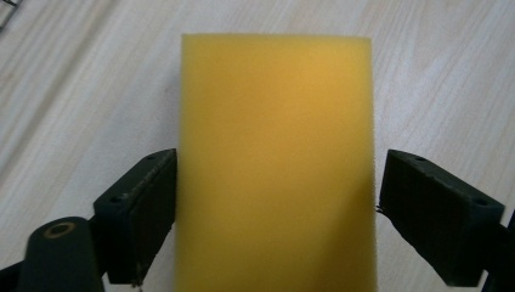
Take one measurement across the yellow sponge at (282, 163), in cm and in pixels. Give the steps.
Actual size ≈ 6.3 cm
Endpoints: (179, 163), (372, 163)
Apparent size = 372 - 179 = 193 px
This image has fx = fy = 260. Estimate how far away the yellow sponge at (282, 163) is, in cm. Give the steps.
Distance from the camera = focal length * actual size / apparent size = 260 * 6.3 / 193 = 8.5 cm
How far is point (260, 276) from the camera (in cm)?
8.0
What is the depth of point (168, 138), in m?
0.122
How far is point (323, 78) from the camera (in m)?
0.082
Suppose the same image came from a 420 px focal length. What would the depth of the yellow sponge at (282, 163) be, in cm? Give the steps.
Distance from the camera = focal length * actual size / apparent size = 420 * 6.3 / 193 = 13.7 cm
